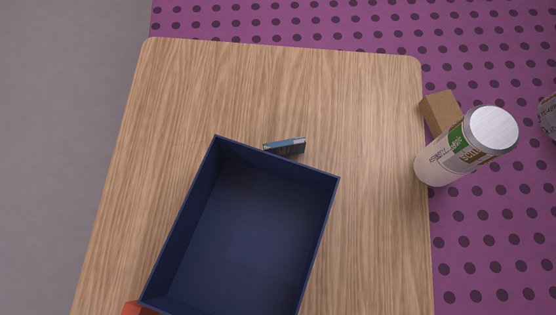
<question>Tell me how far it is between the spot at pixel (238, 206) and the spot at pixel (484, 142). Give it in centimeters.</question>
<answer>27.9</answer>
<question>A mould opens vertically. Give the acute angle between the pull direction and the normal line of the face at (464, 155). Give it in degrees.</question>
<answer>90</answer>
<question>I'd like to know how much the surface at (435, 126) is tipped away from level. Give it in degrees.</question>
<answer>89</answer>
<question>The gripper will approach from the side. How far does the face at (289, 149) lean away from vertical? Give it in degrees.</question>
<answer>0</answer>
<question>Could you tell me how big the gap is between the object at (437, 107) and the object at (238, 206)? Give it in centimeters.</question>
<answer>16.3</answer>
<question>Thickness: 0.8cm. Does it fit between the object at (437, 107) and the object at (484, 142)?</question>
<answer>yes</answer>
